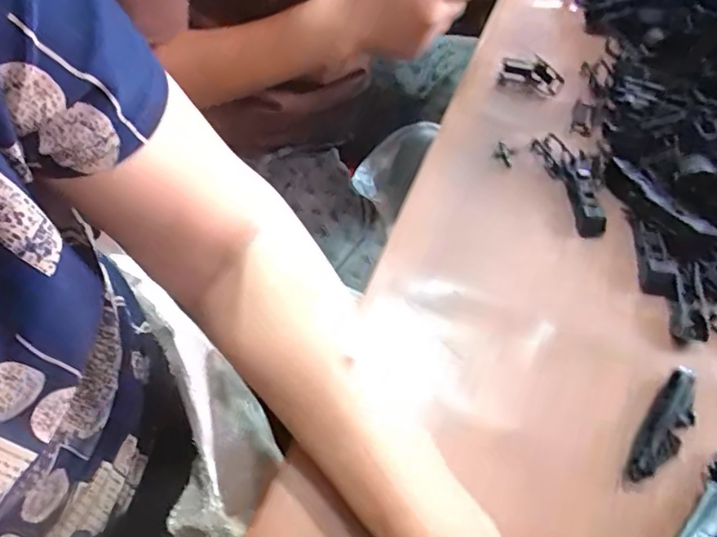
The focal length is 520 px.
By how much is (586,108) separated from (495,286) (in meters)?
0.206

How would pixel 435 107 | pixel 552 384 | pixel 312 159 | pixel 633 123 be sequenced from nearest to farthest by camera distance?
pixel 552 384
pixel 633 123
pixel 312 159
pixel 435 107

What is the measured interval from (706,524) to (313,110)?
1.785ft

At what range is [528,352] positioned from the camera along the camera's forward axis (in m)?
0.369

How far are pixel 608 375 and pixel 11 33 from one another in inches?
14.58

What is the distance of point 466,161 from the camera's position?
44.6cm

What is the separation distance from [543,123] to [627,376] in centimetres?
23.0

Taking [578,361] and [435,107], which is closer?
[578,361]

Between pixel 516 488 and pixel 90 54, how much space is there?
31.6 cm

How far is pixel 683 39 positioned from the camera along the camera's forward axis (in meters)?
0.505

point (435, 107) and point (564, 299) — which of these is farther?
point (435, 107)

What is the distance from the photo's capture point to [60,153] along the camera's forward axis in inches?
7.68

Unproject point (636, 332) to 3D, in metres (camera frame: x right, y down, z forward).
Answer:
(0.193, 0.044, 0.368)

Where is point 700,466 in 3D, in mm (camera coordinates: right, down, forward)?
(206, 120, 322)

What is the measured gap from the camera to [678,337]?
363mm

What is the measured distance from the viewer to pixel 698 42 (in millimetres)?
497

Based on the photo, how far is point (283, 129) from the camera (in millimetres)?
629

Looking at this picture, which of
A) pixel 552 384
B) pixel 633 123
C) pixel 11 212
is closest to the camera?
pixel 11 212

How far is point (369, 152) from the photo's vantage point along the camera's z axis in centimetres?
78.4

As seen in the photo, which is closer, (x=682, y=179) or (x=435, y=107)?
(x=682, y=179)

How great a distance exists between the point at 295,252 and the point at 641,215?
28.6 cm

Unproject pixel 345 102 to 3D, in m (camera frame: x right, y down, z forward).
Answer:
(-0.018, -0.222, 0.687)

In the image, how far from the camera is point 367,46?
46.7cm
